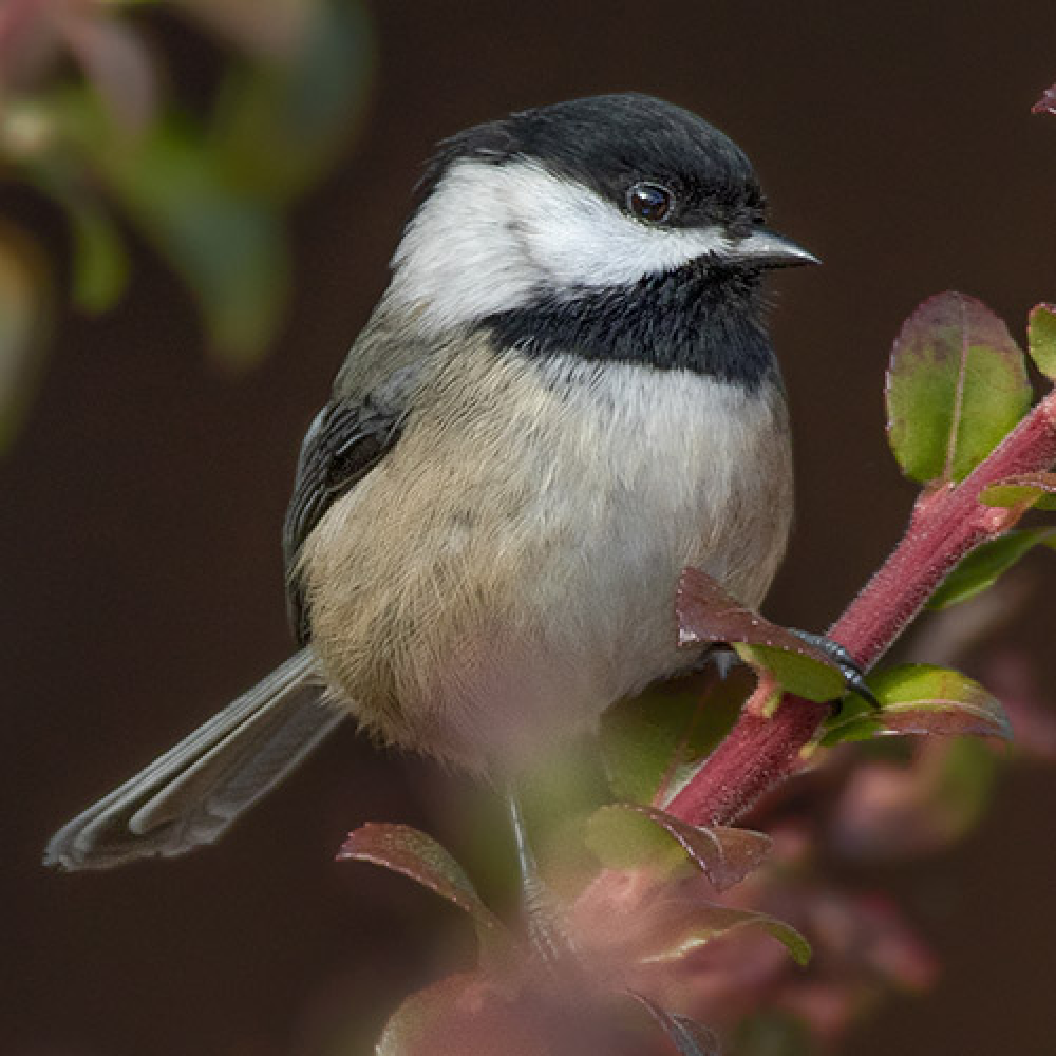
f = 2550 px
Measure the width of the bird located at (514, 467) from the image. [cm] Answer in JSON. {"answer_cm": 4.5}
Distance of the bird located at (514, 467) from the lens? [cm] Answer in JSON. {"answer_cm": 23.2}
